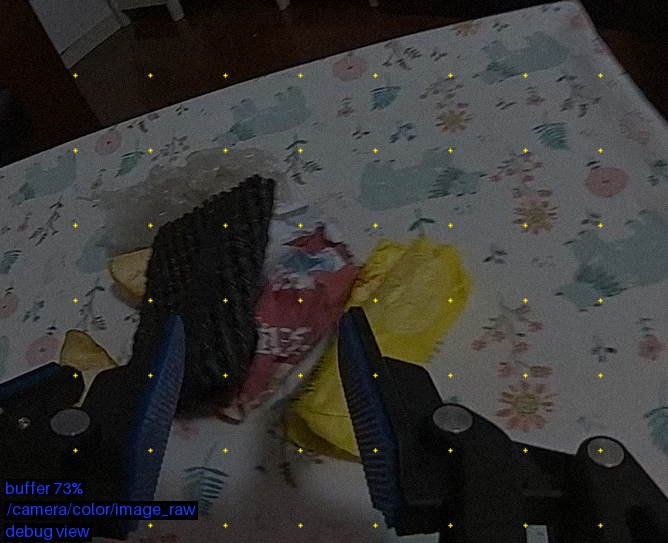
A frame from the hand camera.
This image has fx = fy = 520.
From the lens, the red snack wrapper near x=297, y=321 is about 19.7 centimeters away.
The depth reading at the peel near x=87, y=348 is 21.3 centimeters.
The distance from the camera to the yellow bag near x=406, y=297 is 19.3 centimeters.
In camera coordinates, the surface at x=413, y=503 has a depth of 7.1 centimeters.
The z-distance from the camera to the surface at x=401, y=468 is 7.7 centimeters.
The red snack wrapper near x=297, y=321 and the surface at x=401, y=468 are 12.3 centimeters apart.
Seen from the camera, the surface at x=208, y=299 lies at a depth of 18.2 centimeters.
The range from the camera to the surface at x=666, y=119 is 82.3 centimeters.
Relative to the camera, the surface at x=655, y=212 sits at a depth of 20.6 centimeters.
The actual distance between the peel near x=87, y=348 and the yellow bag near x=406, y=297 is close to 14.0 centimeters.
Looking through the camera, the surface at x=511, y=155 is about 25.4 centimeters away.
